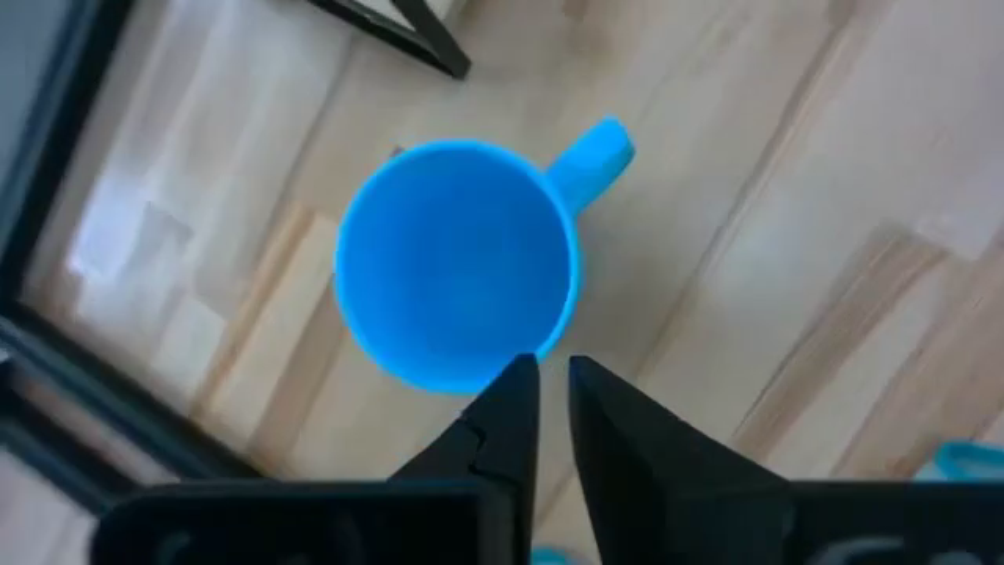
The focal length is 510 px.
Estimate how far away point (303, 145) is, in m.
0.29
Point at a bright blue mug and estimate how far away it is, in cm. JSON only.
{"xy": [455, 258], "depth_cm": 21.1}
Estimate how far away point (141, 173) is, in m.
0.30
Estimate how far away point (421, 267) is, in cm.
20.3
